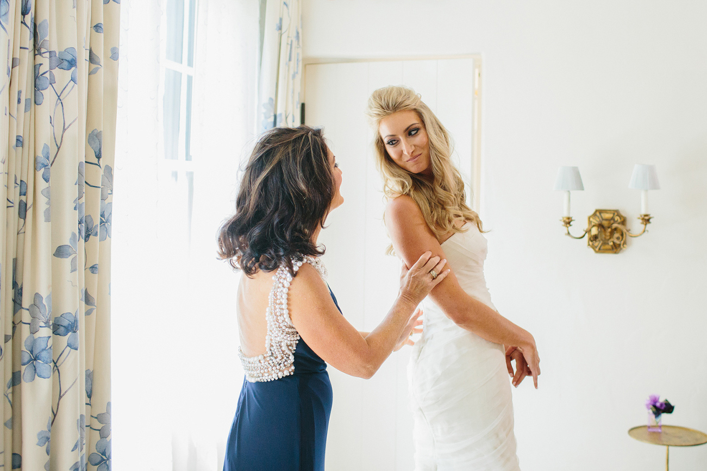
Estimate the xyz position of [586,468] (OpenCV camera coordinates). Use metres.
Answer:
(1.09, 1.09, 2.44)

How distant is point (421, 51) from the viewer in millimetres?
2559

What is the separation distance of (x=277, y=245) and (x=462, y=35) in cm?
181

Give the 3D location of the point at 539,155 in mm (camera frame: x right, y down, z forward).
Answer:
(874, -376, 2459)

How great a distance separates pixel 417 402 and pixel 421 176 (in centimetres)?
72

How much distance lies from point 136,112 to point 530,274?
184 cm

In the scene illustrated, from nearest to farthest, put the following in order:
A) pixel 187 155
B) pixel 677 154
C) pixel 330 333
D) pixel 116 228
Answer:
pixel 330 333
pixel 116 228
pixel 187 155
pixel 677 154

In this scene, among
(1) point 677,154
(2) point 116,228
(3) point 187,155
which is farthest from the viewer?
(1) point 677,154

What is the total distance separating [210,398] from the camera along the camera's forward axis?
1989 mm

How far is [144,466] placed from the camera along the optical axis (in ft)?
5.29

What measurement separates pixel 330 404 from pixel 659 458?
1850 millimetres

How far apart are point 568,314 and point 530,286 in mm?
212

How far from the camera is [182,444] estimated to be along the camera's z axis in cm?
186

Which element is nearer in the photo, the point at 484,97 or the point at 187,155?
the point at 187,155

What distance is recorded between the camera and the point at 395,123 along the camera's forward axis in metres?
1.64

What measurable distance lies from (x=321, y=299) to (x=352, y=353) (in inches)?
5.5

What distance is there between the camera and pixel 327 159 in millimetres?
1266

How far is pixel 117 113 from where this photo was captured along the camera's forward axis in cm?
140

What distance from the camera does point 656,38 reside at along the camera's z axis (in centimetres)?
234

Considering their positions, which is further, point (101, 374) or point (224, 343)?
point (224, 343)

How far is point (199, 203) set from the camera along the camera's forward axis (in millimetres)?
1918

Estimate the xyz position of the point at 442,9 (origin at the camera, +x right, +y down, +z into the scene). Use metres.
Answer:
(0.43, -1.10, 2.54)

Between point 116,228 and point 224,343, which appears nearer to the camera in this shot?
point 116,228
